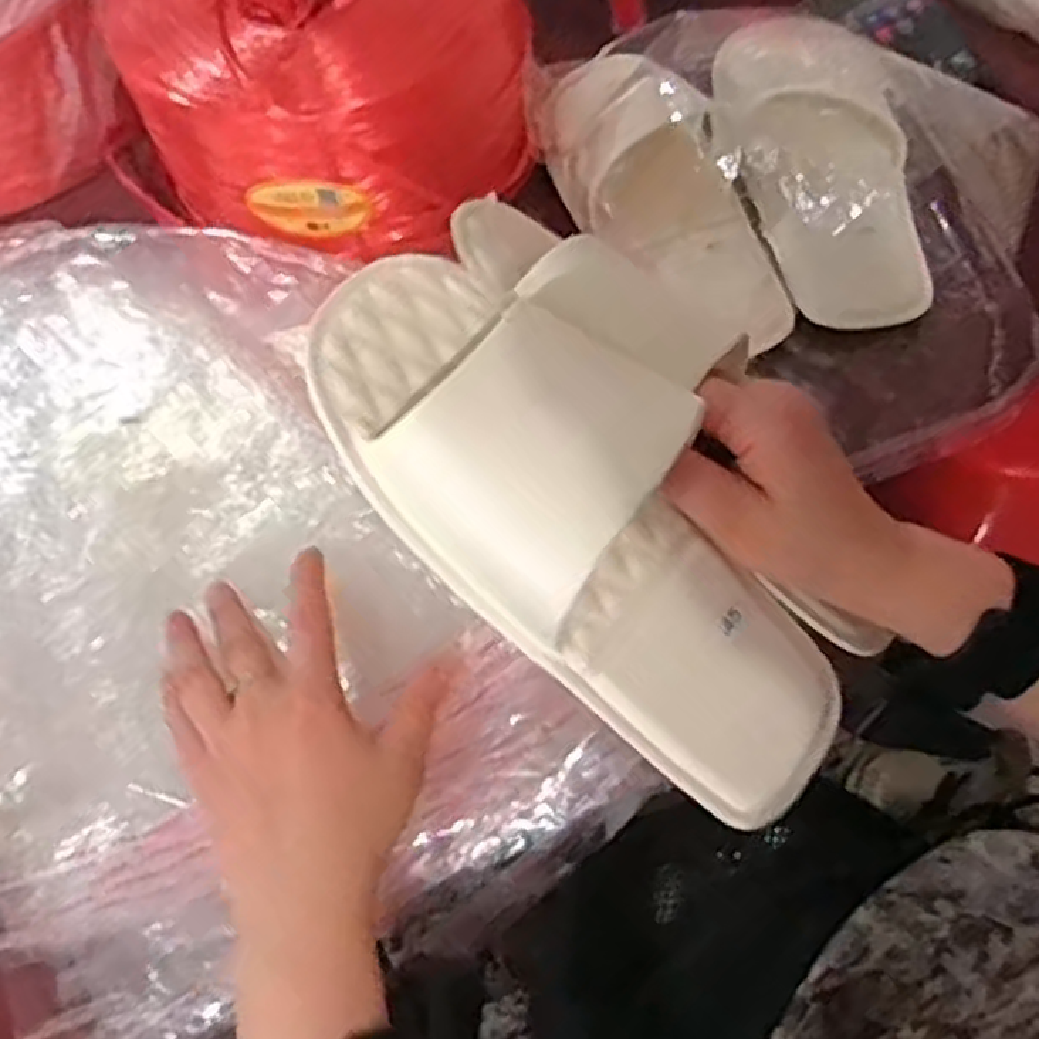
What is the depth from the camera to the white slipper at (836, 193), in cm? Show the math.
Edges: (770, 18), (878, 330)
Actual size across the view: about 20.7 cm
Size in pixels = sqrt((878 - 770)^2 + (330 - 18)^2) = 330 px
Focal length: about 990 px
Depth = focal length * actual size / size in pixels = 990 * 20.7 / 330 = 62.1 cm
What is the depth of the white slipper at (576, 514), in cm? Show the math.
Edges: (331, 292), (838, 726)
Actual size across the view: about 26.4 cm
Size in pixels = sqrt((838 - 331)^2 + (726 - 292)^2) = 667 px
Depth = focal length * actual size / size in pixels = 990 * 26.4 / 667 = 39.2 cm
